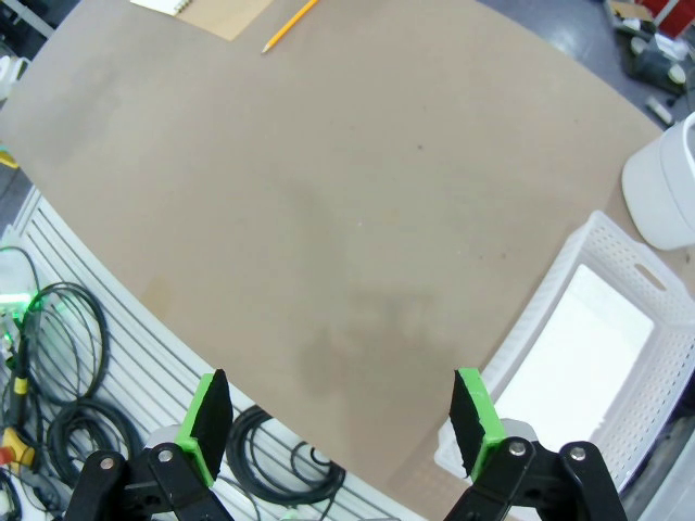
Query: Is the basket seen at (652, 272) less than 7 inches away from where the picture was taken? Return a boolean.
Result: False
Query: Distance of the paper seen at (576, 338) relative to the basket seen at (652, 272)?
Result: ~4.5 inches.
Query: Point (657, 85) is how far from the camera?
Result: ~49.1 inches.
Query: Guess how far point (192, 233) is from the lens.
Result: ~17.6 inches.
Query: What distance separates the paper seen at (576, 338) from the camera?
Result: ~15.4 inches.
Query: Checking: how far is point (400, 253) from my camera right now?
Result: ~16.6 inches.
